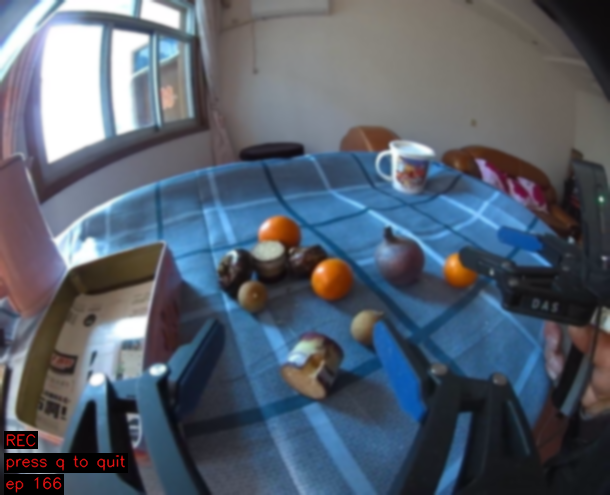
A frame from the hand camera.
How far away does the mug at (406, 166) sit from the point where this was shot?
40.2 centimetres
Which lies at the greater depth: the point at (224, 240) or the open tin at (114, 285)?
the point at (224, 240)
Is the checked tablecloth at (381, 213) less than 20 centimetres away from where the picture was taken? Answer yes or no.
no
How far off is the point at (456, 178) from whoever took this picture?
41.2 centimetres
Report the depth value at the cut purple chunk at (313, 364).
12.4 centimetres
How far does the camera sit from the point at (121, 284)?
21.5 centimetres
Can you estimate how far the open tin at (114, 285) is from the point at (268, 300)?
19.1 centimetres
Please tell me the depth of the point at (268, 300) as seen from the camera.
21.0 centimetres
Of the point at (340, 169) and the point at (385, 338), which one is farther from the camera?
the point at (340, 169)
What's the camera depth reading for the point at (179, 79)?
145.1 centimetres
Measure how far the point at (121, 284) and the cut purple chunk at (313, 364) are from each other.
23.7 centimetres
